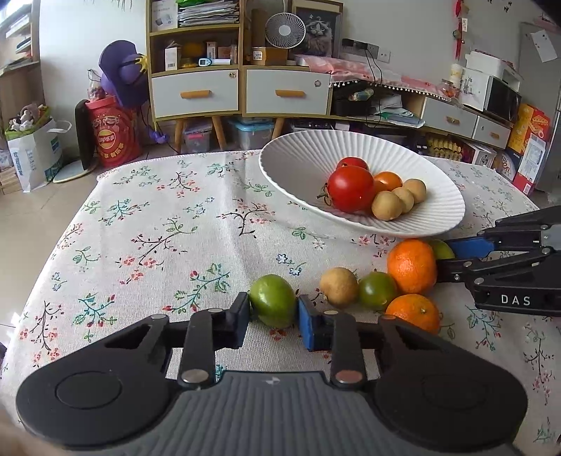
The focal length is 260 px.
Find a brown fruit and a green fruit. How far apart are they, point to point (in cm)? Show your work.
Brown fruit: pixel (338, 287), depth ≈ 15.5 cm
Green fruit: pixel (274, 305), depth ≈ 13.8 cm
Gap in the image plane ≈ 4.0 cm
Depth gap = 15.5 − 13.8 = 1.7 cm
Straight-line distance = √(gap in the image plane² + depth gap²) = √(4.0² + 1.7²) = 4.3 cm
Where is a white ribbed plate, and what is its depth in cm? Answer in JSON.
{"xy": [301, 164], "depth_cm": 26.7}
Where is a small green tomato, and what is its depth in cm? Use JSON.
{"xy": [377, 289], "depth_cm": 15.3}
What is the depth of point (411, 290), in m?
0.152
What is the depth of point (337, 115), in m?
1.049
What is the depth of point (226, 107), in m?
0.965
